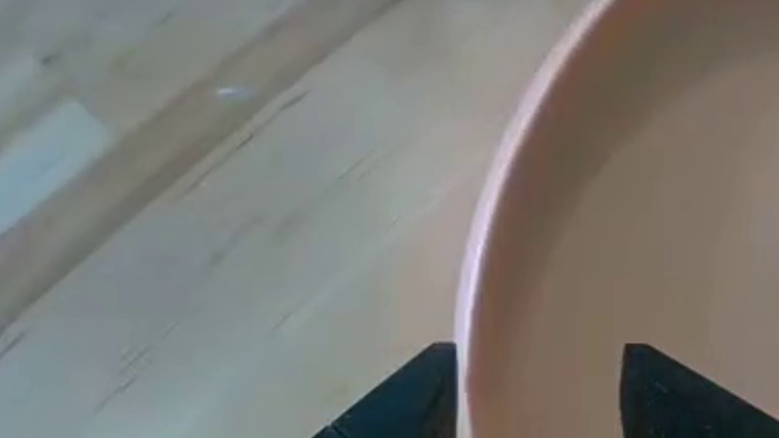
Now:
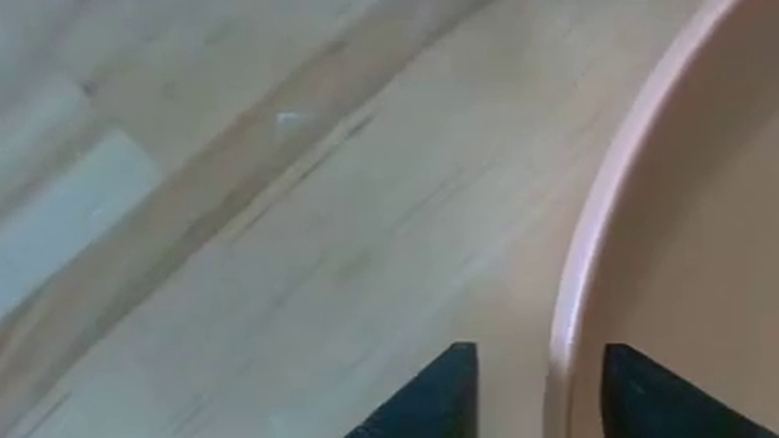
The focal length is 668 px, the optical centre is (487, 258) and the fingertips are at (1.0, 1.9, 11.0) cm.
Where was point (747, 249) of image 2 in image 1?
[634, 227]
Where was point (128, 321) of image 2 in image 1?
[78, 271]
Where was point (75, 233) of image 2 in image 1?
[32, 188]
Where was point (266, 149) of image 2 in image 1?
[207, 119]
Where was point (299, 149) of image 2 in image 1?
[238, 120]
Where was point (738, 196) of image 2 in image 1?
[626, 178]
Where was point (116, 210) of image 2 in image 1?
[70, 169]
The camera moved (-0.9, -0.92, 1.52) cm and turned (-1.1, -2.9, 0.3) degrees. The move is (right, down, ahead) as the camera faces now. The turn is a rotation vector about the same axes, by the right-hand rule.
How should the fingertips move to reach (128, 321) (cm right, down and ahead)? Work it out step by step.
Match in image 1: (78, 271)
Lens distortion: small
Without the rotation = (78, 271) rotated by (1.1, 2.9, -0.3) degrees = (123, 260)
Parallax in y = 260 - 321 = -61 px
Pixels from centre = 260 - 258 = 2 px
Depth = (focal length * move down - pixels from centre * move ahead) / parallax = (668 * (-0.92) - 2 * 1.52) / (-61) = (-614.56 - 3.04) / (-61) = -617.6 / (-61) = 10.1 cm
Right of the camera = (x - centre x) * depth / focal length = (128 - 487) * 10.1 / 668 = -5.4 cm
Down from the camera = (y - centre y) * depth / focal length = (321 - 258) * 10.1 / 668 = 1.0 cm
Offset = (right, down, depth) - fingertips = (-5.4, 1.0, 10.1) - (1.0, 1.9, 11.0) = (-6.4, -0.9, -0.9) cm
Between the fingers? no
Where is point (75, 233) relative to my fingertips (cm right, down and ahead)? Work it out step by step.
Match in image 1: (32, 188)
Lens distortion: small
Without the rotation = (32, 188) rotated by (1.1, 2.9, -0.3) degrees = (79, 180)
Parallax in y = 180 - 233 = -53 px
Pixels from centre = 180 - 258 = -78 px
Depth = (focal length * move down - pixels from centre * move ahead) / parallax = (668 * (-0.92) - (-78) * 1.52) / (-53) = (-614.56 - (-118.56)) / (-53) = -496 / (-53) = 9.4 cm
Right of the camera = (x - centre x) * depth / focal length = (75 - 487) * 9.4 / 668 = -5.8 cm
Down from the camera = (y - centre y) * depth / focal length = (233 - 258) * 9.4 / 668 = -0.4 cm
Offset = (right, down, depth) - fingertips = (-5.8, -0.4, 9.4) - (1.0, 1.9, 11.0) = (-6.8, -2.3, -1.6) cm
Between the fingers? no
